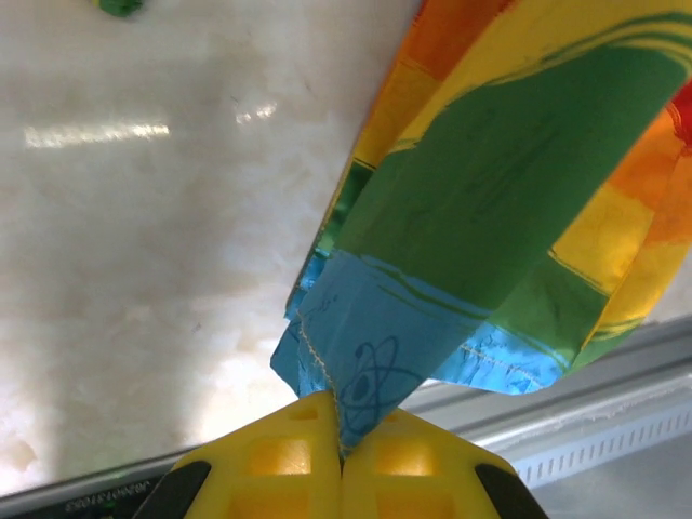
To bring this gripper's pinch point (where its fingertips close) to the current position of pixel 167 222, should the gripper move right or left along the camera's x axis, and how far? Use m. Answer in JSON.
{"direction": "left", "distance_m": 0.086}

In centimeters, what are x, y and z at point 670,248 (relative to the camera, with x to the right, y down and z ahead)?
(20.9, -0.9, 26.5)

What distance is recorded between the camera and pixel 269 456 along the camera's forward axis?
7.4cm

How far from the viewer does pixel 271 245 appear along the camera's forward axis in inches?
9.03

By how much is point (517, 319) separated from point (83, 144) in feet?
0.767

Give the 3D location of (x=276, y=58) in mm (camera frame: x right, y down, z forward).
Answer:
(-30, -97, 202)

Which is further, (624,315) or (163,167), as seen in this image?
(624,315)

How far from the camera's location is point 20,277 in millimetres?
198

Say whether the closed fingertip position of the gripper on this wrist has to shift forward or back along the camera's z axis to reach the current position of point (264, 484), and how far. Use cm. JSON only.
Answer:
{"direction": "back", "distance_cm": 3.4}

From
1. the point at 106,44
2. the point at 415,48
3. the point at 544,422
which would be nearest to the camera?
the point at 106,44

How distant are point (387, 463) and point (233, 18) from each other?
0.643 feet

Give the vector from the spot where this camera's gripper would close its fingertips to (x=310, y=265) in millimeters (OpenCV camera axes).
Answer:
(-16, -33, 140)

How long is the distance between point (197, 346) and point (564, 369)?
0.696 ft

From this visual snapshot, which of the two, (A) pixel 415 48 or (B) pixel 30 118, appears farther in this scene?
(A) pixel 415 48

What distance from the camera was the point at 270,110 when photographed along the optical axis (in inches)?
8.21

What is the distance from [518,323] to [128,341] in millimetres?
211

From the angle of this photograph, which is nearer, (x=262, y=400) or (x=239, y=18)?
(x=239, y=18)

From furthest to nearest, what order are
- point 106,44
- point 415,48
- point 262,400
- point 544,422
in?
1. point 544,422
2. point 262,400
3. point 415,48
4. point 106,44

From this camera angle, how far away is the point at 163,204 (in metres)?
0.207

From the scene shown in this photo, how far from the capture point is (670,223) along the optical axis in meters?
0.261

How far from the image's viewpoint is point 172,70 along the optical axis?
191 millimetres

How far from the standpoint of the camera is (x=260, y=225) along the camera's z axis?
0.735 feet

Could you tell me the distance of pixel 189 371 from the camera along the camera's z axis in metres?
0.237

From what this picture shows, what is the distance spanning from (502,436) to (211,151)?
29.2 cm

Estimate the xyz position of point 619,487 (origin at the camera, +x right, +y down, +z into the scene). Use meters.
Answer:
(0.264, 0.211, 0.397)

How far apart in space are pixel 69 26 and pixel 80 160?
0.055 m

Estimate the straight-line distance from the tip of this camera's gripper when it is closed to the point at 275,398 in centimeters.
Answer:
17.6
